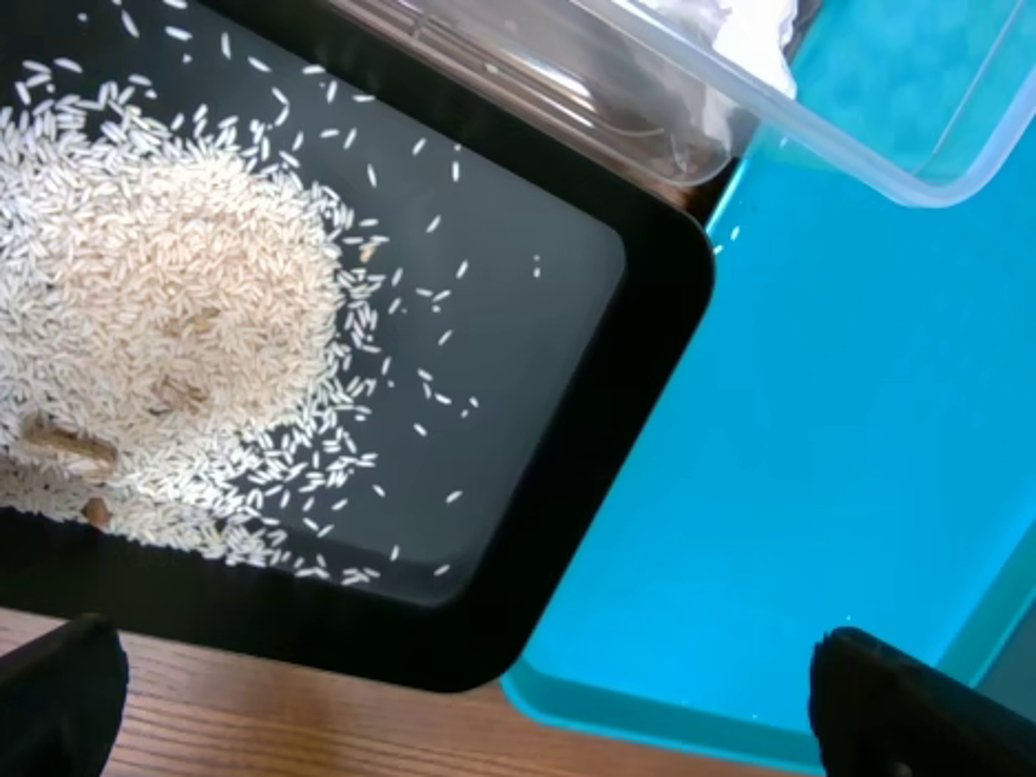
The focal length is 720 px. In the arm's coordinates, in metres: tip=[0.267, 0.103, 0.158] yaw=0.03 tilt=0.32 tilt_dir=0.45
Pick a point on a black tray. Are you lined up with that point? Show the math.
Black tray: pixel (565, 346)
Spot straight below the gripper: (328, 346)
Gap right in the image ≈ 0.089 m
Gap up in the image ≈ -0.006 m
Image right, in the arm's axes = (cos(yaw), sin(yaw)) = (cos(0.03), sin(0.03)) = (1.000, 0.030)
Image up, in the arm's axes = (-sin(yaw), cos(yaw)) = (-0.030, 1.000)
Move = gap right × image right + gap up × image up = 0.089 × (1.000, 0.030) + (-0.006) × (-0.030, 1.000) = (0.089, -0.003) m
New position = tip + move = (0.267, 0.103) + (0.089, -0.003) = (0.356, 0.100) m
Length of the move = √(0.089² + (-0.003)²) = 0.089 m
Lined up (within 0.02 m)? 0.089 ≥ 0.02, so no
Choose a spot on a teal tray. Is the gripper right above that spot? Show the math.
Teal tray: pixel (924, 384)
Spot straight below the gripper: (328, 346)
Gap right in the image ≈ 0.273 m
Gap up in the image ≈ -0.035 m
Image right, in the arm's axes = (cos(yaw), sin(yaw)) = (cos(0.03), sin(0.03)) = (1.000, 0.030)
Image up, in the arm's axes = (-sin(yaw), cos(yaw)) = (-0.030, 1.000)
Move = gap right × image right + gap up × image up = 0.273 × (1.000, 0.030) + (-0.035) × (-0.030, 1.000) = (0.274, -0.027) m
New position = tip + move = (0.267, 0.103) + (0.274, -0.027) = (0.541, 0.076) m
Length of the move = √(0.274² + (-0.027)²) = 0.275 m
Lined up (within 0.02 m)? 0.275 ≥ 0.02, so no
